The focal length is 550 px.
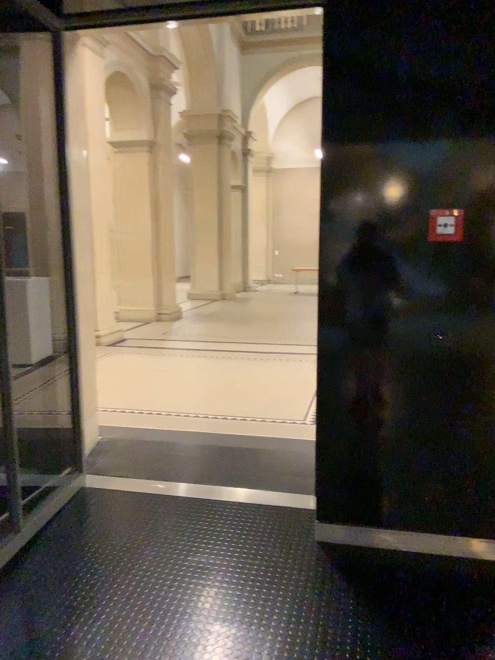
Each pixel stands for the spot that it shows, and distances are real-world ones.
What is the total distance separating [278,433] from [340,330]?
71.6 inches

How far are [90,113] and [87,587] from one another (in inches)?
111

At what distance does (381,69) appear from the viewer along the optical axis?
2.24 metres

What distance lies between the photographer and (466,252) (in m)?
2.26

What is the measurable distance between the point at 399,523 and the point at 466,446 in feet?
1.56

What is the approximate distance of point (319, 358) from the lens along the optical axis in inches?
96.7

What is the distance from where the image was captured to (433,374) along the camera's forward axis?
237 centimetres

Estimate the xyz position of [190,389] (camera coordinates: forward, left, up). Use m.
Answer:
(4.85, 0.51, -0.54)

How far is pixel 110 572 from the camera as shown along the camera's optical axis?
2381 millimetres

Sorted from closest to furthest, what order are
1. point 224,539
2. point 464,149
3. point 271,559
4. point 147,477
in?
point 464,149 < point 271,559 < point 224,539 < point 147,477

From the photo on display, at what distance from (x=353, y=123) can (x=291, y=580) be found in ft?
6.33

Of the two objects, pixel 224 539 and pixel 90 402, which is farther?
pixel 90 402

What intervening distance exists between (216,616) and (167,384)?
2955 millimetres

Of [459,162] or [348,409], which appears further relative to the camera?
[348,409]

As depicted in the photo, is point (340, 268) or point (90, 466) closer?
point (340, 268)

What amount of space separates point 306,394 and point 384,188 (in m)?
2.75

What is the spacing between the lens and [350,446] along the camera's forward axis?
2.51 meters

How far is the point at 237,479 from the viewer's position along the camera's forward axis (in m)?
3.20

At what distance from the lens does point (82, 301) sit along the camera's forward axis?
3.63 metres

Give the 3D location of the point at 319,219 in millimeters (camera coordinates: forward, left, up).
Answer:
(2381, -309, 473)

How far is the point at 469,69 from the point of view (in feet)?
7.13

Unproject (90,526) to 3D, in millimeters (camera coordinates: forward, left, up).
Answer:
(2713, 784, -980)

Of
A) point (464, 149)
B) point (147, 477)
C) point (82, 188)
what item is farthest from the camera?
point (82, 188)
